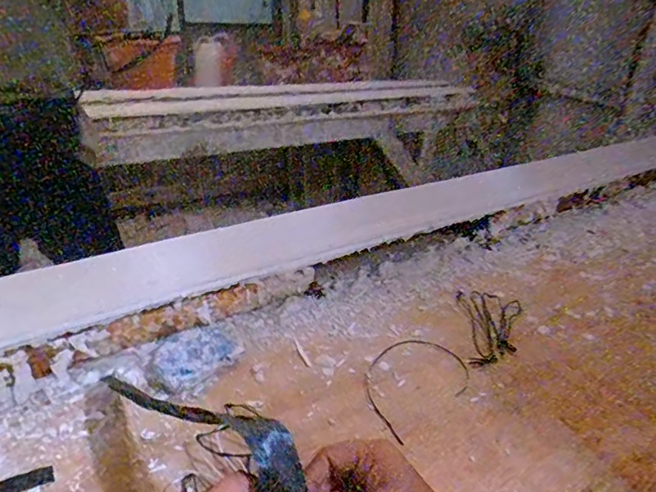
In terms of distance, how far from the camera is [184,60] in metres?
1.655

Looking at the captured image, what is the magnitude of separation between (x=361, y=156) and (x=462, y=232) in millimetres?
1031

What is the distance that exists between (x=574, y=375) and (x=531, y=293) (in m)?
0.166

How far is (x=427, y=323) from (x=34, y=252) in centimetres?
101.3

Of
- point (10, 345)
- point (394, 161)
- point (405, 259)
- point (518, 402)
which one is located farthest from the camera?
point (394, 161)

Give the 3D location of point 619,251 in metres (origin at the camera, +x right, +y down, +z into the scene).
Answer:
(0.512, 0.009, 0.844)

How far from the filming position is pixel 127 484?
402 millimetres

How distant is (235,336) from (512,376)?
32.3cm

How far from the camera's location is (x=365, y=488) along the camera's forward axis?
1.105 feet

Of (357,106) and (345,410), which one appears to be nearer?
(345,410)

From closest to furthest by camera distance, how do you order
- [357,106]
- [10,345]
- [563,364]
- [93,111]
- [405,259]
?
1. [10,345]
2. [563,364]
3. [405,259]
4. [93,111]
5. [357,106]

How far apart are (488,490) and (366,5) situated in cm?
189.3

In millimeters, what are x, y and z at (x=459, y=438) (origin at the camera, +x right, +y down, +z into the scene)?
(128, 188, 468)

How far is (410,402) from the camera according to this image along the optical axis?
1.658 feet

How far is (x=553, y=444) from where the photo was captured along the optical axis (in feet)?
1.530

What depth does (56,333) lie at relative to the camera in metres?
0.482

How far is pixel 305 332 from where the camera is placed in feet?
1.947

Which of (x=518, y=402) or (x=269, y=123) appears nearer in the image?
(x=518, y=402)

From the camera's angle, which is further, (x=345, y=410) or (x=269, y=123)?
(x=269, y=123)

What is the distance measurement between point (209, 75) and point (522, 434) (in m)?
1.603

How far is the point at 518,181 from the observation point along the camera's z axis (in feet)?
3.833

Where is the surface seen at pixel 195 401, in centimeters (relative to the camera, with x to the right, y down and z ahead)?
(-13.4, 15.7, 48.4)

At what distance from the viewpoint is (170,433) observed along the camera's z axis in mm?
449
